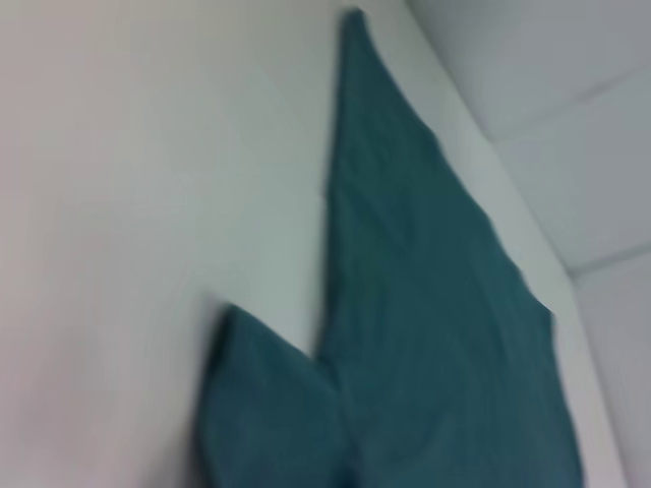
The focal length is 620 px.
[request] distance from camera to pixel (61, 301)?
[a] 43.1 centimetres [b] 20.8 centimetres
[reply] [b] 20.8 centimetres
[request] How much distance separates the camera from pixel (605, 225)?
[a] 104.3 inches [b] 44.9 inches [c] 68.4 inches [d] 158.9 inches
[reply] [b] 44.9 inches
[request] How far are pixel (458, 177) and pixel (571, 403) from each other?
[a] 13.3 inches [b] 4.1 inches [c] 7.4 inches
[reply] [a] 13.3 inches
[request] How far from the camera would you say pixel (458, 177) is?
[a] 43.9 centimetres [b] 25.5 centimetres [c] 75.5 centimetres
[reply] [c] 75.5 centimetres
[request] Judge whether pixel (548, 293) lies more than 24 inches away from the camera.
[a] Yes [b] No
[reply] [a] Yes
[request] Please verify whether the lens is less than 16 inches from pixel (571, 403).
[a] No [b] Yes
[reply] [a] No
